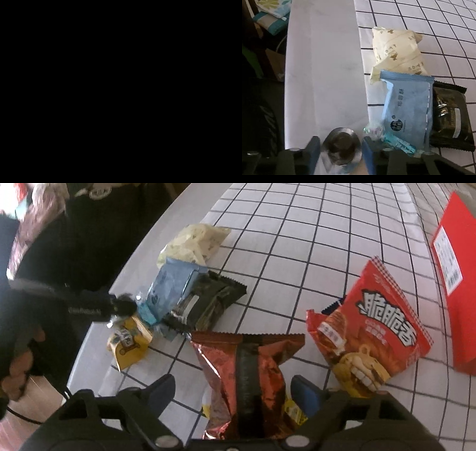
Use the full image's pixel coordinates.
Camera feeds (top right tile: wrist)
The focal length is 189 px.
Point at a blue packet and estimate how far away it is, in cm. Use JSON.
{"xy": [409, 109], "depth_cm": 16.8}
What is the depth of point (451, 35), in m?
0.256
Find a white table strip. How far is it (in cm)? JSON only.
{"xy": [323, 41], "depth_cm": 23.0}
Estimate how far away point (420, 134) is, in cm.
16.4
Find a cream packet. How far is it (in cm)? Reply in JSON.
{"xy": [395, 49], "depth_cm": 17.3}
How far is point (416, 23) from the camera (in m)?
0.260
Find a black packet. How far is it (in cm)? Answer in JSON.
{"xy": [451, 119], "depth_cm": 15.6}
